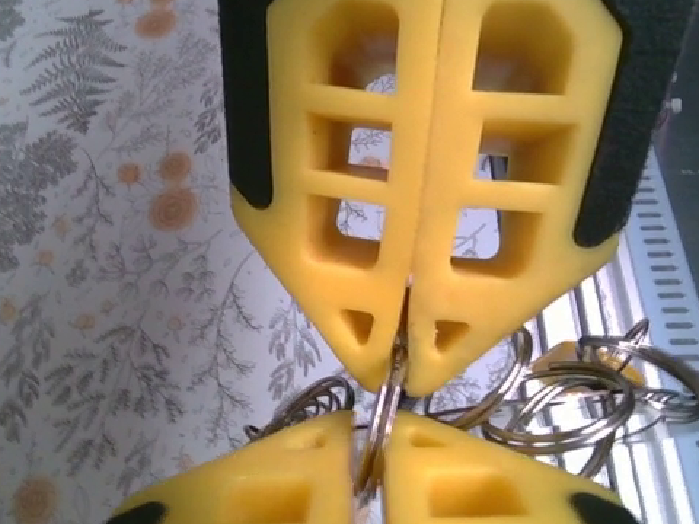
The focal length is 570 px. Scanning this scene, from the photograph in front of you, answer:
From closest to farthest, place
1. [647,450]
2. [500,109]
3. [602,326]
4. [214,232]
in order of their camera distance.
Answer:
[500,109]
[647,450]
[602,326]
[214,232]

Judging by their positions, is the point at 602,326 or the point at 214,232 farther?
the point at 214,232

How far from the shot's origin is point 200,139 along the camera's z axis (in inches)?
19.01

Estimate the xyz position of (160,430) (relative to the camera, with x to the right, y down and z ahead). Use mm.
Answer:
(-125, 112, 384)

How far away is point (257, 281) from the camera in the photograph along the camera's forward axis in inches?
16.69

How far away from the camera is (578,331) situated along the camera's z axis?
0.391 m

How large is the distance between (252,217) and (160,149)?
0.440 metres

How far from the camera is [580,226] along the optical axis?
7.0cm

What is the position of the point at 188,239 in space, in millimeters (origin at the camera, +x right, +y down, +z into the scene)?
(-125, -18, 443)

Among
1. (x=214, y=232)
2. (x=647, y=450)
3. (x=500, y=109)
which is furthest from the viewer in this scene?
(x=214, y=232)

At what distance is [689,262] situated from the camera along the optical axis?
1.332 feet

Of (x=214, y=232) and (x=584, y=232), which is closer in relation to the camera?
(x=584, y=232)

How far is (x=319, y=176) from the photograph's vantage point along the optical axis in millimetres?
72

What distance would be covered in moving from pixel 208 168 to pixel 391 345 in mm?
416

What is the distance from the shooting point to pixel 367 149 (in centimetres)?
45.0

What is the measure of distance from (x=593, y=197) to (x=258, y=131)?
0.138 feet

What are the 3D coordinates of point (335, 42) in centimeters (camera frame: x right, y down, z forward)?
(-0.2, -2.8, 7.1)

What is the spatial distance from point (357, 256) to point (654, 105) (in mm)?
41

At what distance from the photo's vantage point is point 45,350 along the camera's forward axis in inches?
16.26

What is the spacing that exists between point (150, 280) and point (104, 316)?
42 mm

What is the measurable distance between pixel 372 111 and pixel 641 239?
0.410 meters

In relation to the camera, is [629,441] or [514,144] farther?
[629,441]

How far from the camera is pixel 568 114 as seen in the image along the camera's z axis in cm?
6.4
